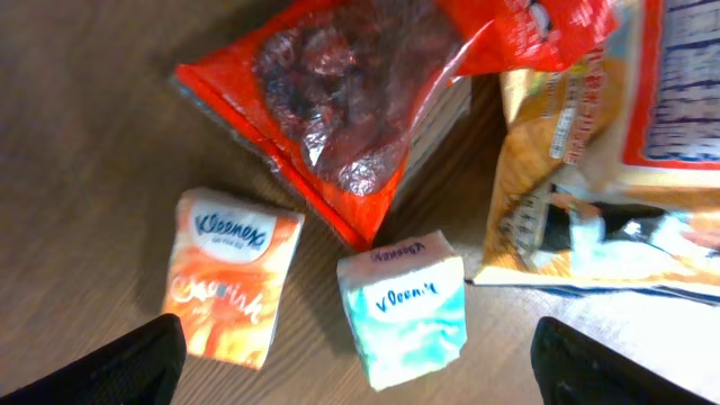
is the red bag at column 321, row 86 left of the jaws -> Yes.
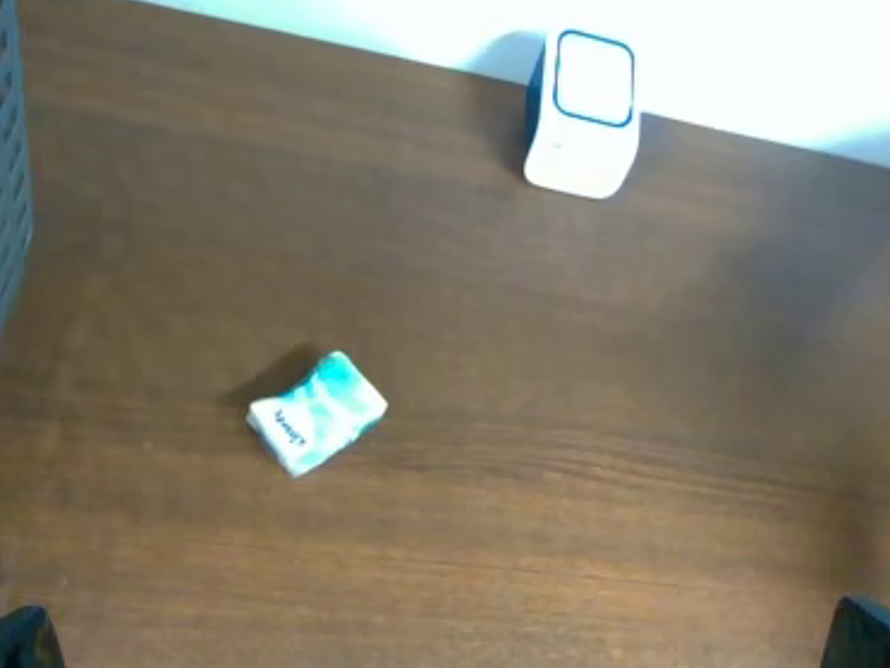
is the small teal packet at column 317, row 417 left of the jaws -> Yes.
